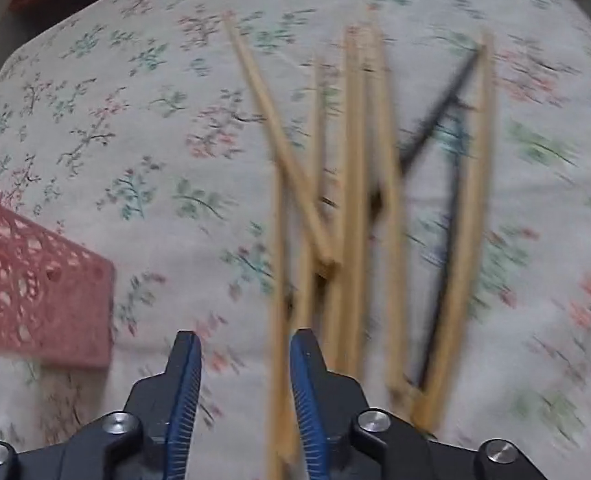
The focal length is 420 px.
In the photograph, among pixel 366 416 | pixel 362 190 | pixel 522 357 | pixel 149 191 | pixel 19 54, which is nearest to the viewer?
pixel 366 416

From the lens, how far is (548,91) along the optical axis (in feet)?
0.676

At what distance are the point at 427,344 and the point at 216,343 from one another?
0.346 feet

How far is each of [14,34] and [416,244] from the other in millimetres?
863

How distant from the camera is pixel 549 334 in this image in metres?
0.165

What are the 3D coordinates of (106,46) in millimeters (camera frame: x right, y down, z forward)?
(-177, -187, 345)

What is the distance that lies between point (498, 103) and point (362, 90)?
8.2cm

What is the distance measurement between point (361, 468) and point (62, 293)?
0.187 meters

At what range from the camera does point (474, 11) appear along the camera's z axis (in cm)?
24.0

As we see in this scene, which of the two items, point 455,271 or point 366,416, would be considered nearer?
point 366,416

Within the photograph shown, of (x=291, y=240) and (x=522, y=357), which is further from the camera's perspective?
(x=291, y=240)

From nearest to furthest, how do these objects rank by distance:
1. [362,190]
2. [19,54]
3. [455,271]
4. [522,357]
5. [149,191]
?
1. [522,357]
2. [455,271]
3. [362,190]
4. [149,191]
5. [19,54]

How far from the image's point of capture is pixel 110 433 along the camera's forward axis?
7.0 centimetres

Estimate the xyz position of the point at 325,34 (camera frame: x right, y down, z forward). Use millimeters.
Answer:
(23, -141, 268)

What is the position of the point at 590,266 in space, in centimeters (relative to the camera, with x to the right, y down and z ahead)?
(14.4, 1.3, 16.8)

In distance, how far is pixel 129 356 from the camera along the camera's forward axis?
8.81 inches

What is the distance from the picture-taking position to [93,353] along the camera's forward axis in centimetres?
21.4

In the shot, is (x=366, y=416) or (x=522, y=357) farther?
(x=522, y=357)

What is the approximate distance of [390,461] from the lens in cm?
6.8

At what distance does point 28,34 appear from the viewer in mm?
678

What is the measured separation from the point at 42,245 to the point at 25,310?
3.6cm

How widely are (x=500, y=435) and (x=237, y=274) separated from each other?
155 mm

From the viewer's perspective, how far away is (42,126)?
1.084 feet
